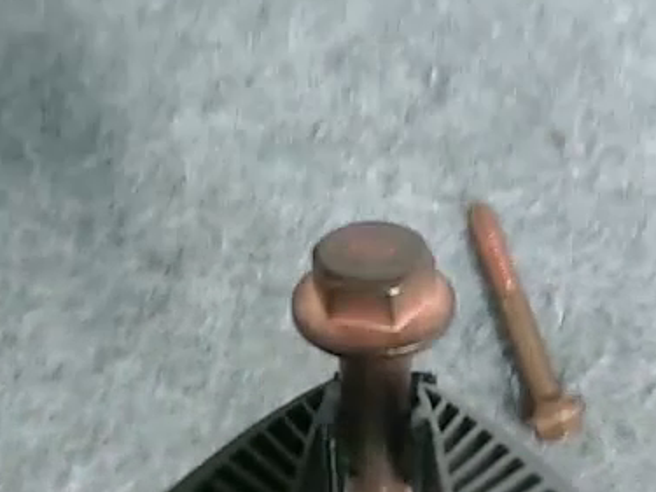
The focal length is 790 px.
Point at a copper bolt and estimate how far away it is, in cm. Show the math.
Pixel: (553, 414)
Edges: (469, 224), (566, 434)
Size in the image = sqrt((566 - 469)^2 + (434 - 224)^2) = 231 px
Actual size: about 7.1 cm
Depth = focal length * actual size / size in the image = 790 * 7.1 / 231 = 24.3 cm
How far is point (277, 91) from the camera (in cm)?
24.6
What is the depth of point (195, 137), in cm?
24.0
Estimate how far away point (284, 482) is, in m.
0.106
